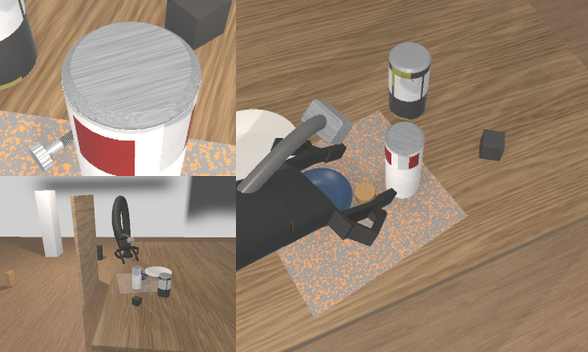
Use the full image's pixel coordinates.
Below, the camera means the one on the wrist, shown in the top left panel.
From the camera, how far is point (x=1, y=2)? Use a full sentence. -> Point (x=1, y=2) sits 25.7 cm from the camera.
what is the distance from camera to the block at (x=197, y=13) minus the distance to the can at (x=130, y=122)
Use a full sentence. -> Relative to the camera, the block at (x=197, y=13) is deeper than the can at (x=130, y=122) by 17.4 cm.
Tell me the distance from the viewpoint to point (x=68, y=127). Use a full sentence. -> Point (x=68, y=127) sits 29.3 cm from the camera.
distance from camera to the bolt at (x=49, y=151)? Use a full sentence. -> The bolt at (x=49, y=151) appears at a camera distance of 26.6 cm.
What is the distance between the camera and point (x=150, y=14)? Use a full sentence. -> The camera is separated from point (x=150, y=14) by 36.5 cm.
